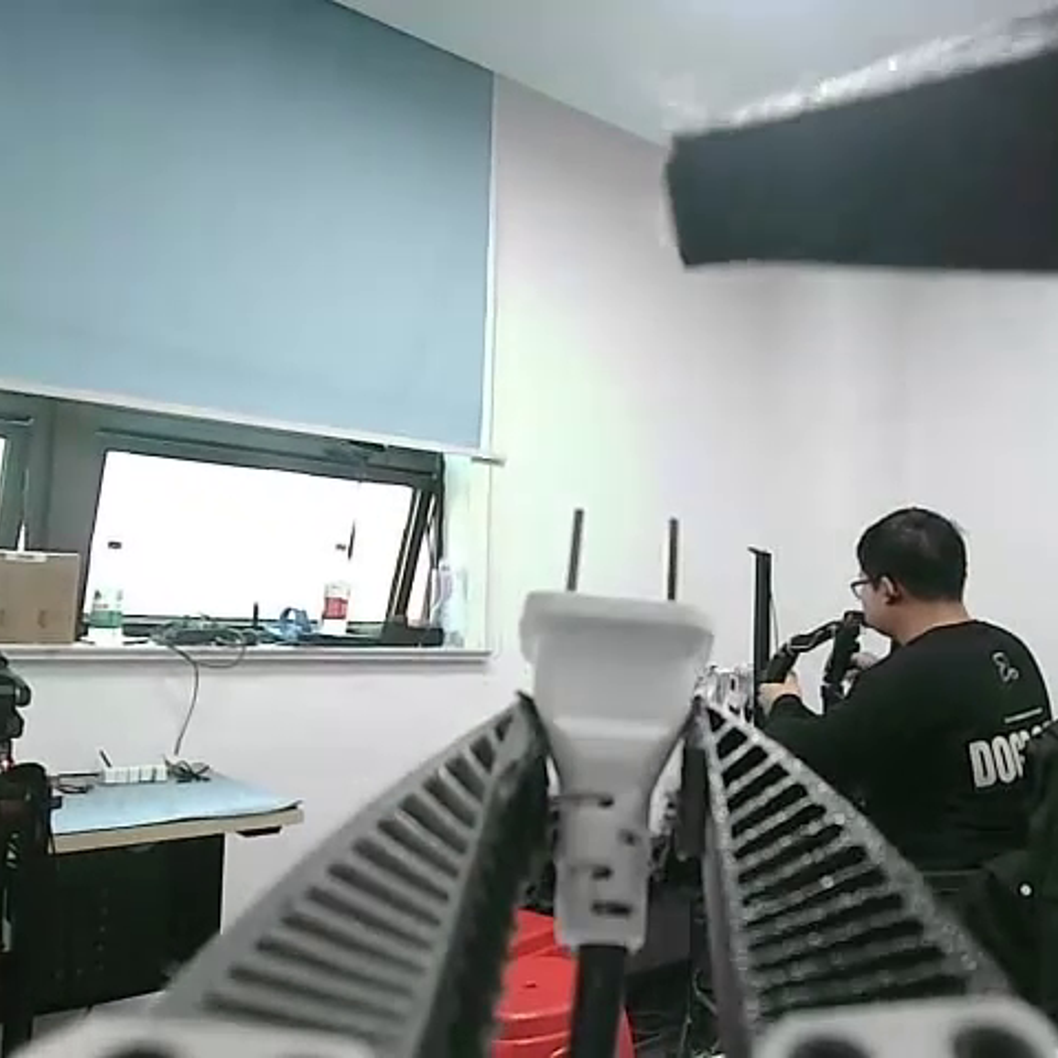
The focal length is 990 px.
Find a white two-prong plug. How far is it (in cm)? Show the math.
Location: (613, 660)
Opposite edges: (586, 943), (620, 599)
Size in pixels = √((620 − 586)² + (943 − 599)²) = 346 px
Real size ≈ 4.1 cm
Depth = focal length × real size ÷ size in pixels = 990 × 4.1 ÷ 346 = 11.7 cm
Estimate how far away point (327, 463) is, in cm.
218.5
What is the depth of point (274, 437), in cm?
209.4
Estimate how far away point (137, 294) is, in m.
1.84
